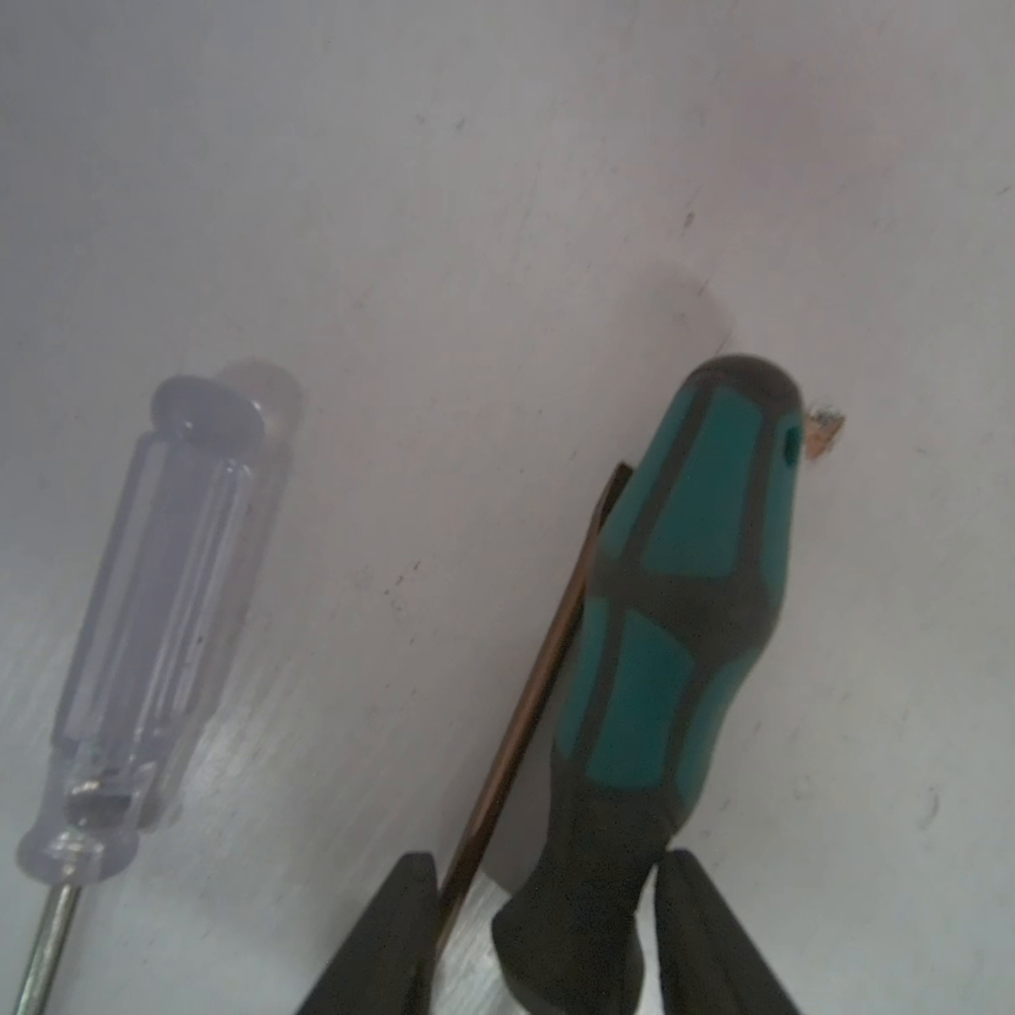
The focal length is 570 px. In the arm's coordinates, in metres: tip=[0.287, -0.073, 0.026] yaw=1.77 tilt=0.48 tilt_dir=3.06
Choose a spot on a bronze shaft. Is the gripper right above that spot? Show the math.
Bronze shaft: pixel (537, 668)
Going straight down, the gripper lands at: (499, 822)
Offset right in the image ≈ 0.007 m
Offset up in the image ≈ 0.026 m
Image right, in the arm's axes = (cos(yaw), sin(yaw)) = (cos(1.77), sin(1.77)) = (-0.198, 0.980)
Image up, in the arm's axes = (-sin(yaw), cos(yaw)) = (-0.980, -0.198)
Move = offset right * image right + offset up * image up = 0.007 * (-0.198, 0.980) + 0.026 * (-0.980, -0.198) = (-0.027, 0.002) m
Target = tip + move = (0.287, -0.073) + (-0.027, 0.002) = (0.260, -0.071) m
Length of the move = sqrt((-0.027)^2 + 0.002^2) = 0.027 m
Lined up (within 0.02 m)? 0.027 >= 0.02, so no
